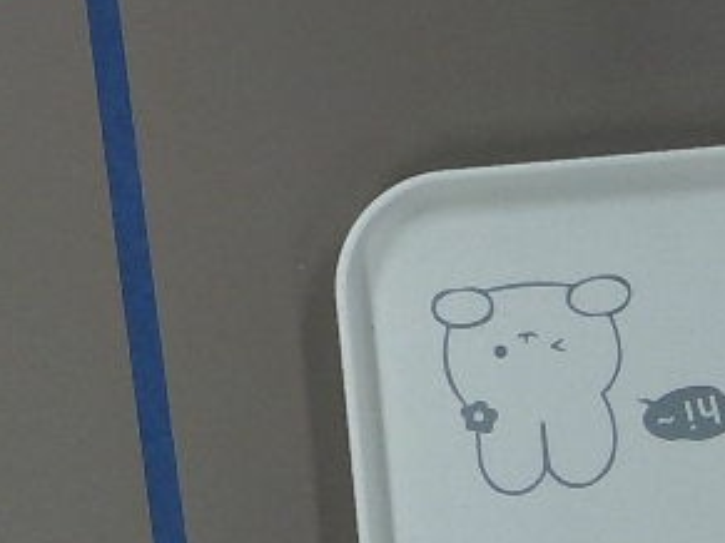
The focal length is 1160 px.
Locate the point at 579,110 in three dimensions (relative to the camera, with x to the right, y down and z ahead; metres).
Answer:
(0.066, -0.049, 0.360)

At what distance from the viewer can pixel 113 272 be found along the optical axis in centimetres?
34.8

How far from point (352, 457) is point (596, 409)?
0.075 metres

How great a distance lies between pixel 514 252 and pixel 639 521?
88 mm

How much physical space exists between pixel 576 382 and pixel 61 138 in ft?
0.567

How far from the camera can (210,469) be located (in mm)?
351

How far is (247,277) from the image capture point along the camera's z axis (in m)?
0.352

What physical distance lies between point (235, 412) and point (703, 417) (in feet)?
0.462

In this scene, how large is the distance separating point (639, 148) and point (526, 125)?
0.035 metres

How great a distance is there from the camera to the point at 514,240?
0.356 metres

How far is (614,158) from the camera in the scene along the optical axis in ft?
1.146

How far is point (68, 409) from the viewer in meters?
0.348

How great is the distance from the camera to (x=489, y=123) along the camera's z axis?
357 mm

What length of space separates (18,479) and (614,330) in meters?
0.185

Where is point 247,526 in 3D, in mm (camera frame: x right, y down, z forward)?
(-35, 77, 352)

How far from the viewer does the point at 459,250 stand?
13.93 inches

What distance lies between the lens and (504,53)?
35.7cm

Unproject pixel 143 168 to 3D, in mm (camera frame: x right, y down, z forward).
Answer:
(-67, -31, 348)
